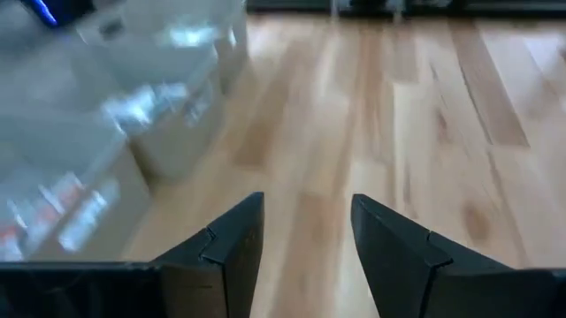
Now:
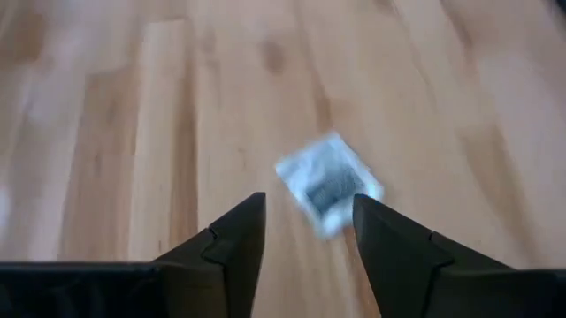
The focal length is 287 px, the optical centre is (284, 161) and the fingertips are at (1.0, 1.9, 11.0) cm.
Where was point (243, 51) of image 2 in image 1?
[442, 210]
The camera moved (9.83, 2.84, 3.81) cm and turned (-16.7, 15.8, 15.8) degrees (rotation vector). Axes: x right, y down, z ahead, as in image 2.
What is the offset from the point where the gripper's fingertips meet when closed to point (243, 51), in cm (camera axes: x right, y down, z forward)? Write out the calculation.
In image 1: (442, 210)
Lens distortion: small
Without the rotation = (442, 210) rotated by (16.7, -15.8, -15.8) degrees = (348, 95)
Parallax in x = 348 − 243 = 105 px
Pixels from centre = 348 − 284 = 64 px
Depth = (focal length × move right − pixels from centre × move ahead) ÷ parallax = (287 × 9.83 − 64 × 3.81) ÷ 105 = (2821.21 − 243.84) ÷ 105 = 2577.37 ÷ 105 = 24.5 cm
Right of the camera = (x − centre x) × depth ÷ focal length = (243 − 284) × 24.5 ÷ 287 = -3.5 cm
Down from the camera = (y − centre y) × depth ÷ focal length = (51 − 161) × 24.5 ÷ 287 = -9.4 cm
From the fingertips = (right, down, depth) − fingertips = (-3.5, -9.4, 24.5) − (1.0, 1.9, 11.0) = (-4.5, -11.3, 13.5) cm
Between the fingers? no
